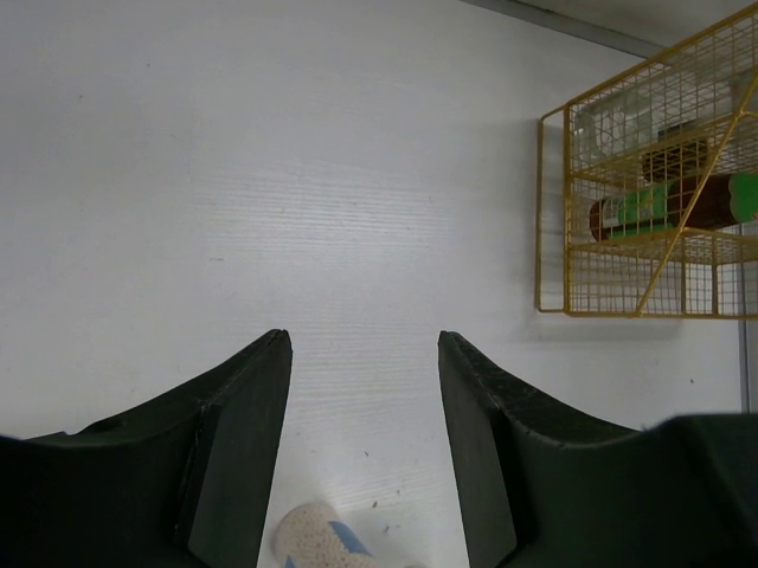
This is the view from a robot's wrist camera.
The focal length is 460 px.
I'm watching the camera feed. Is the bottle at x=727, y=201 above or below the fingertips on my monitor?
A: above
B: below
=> A: above
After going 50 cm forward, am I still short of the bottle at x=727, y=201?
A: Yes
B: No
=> B: No
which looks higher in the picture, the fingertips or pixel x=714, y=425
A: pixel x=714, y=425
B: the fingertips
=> B: the fingertips
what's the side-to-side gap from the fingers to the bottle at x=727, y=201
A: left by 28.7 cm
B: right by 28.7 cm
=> B: right by 28.7 cm
